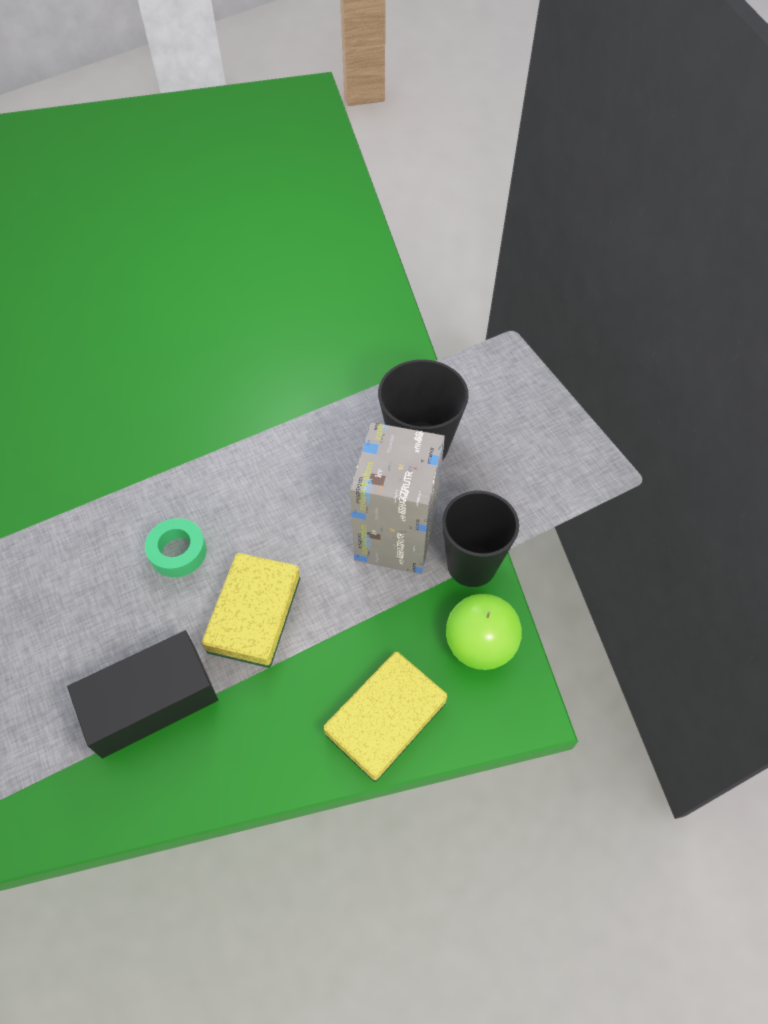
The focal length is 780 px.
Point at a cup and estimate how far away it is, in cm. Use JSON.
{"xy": [424, 398], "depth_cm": 83.0}
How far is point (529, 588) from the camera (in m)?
1.572
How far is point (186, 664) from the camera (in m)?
0.668
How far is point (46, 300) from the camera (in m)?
0.961
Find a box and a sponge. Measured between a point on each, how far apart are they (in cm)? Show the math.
Box: at (395, 496), depth ≈ 65.6 cm
Sponge: at (252, 610), depth ≈ 71.3 cm
Gap in the image plane ≈ 16.7 cm
Depth gap = 71.3 − 65.6 = 5.7 cm
Straight-line distance = √(gap in the image plane² + depth gap²) = √(16.7² + 5.7²) = 17.6 cm
